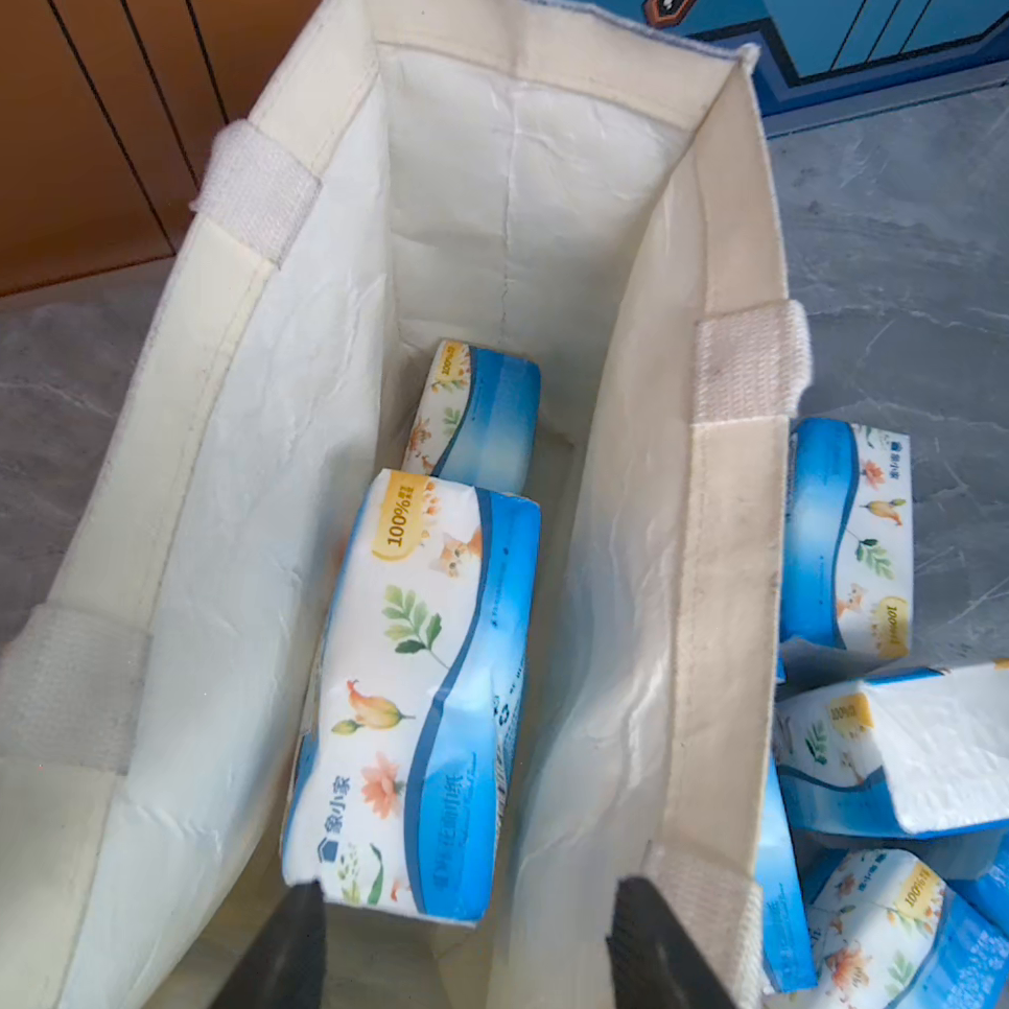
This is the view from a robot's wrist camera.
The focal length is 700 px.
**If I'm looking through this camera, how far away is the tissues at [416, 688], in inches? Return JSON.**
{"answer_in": 9.1}

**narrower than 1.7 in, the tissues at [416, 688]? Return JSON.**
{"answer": false}

